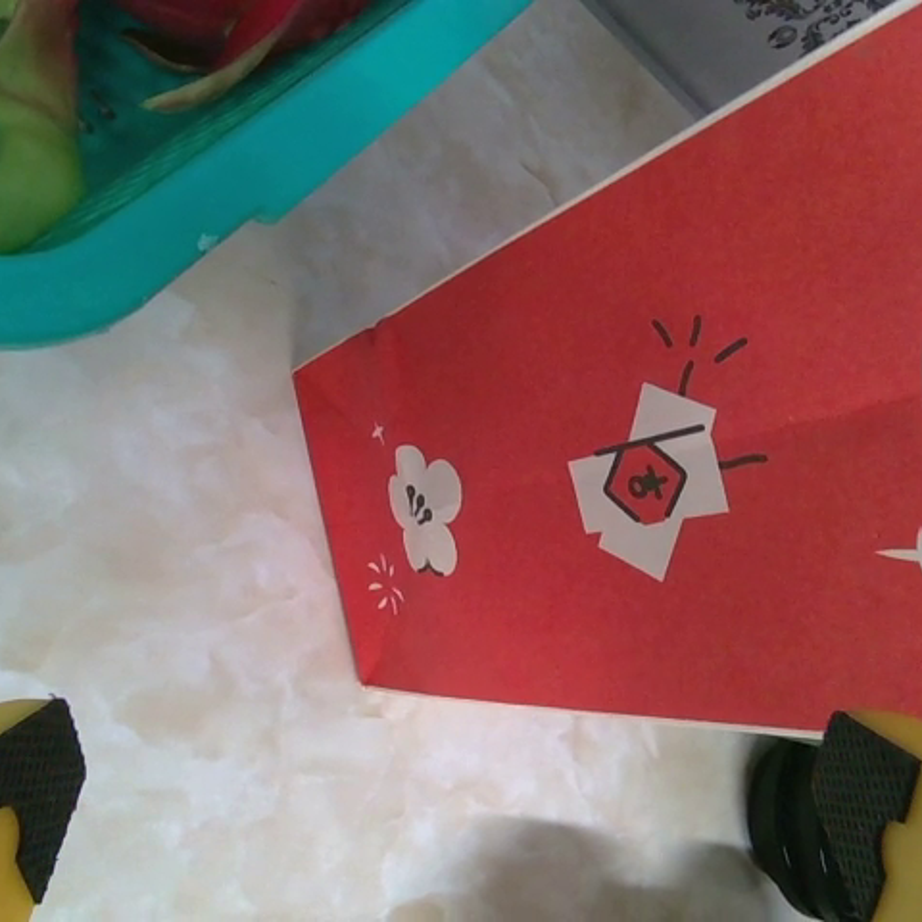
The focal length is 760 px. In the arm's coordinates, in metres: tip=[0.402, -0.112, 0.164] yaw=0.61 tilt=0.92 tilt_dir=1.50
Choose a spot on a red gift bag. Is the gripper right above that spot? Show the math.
Red gift bag: at (707, 291)
Going straight down, the gripper lands at: (103, 675)
Error right in the picture ≈ 0.054 m
Error up in the picture ≈ 0.073 m
Picture right, in the arm's axes = (cos(yaw), sin(yaw)) = (cos(0.61), sin(0.61)) = (0.820, 0.573)
Picture up, in the arm's axes = (-sin(yaw), cos(yaw)) = (-0.573, 0.820)
Move = error right × picture right + error up × picture up = 0.054 × (0.820, 0.573) + 0.073 × (-0.573, 0.820) = (0.002, 0.091) m
Goal = tip + move = (0.402, -0.112) + (0.002, 0.091) = (0.404, -0.021) m
Length of the move = √(0.002² + 0.091²) = 0.091 m
Lined up (within 0.02 m)? 0.091 ≥ 0.02, so no
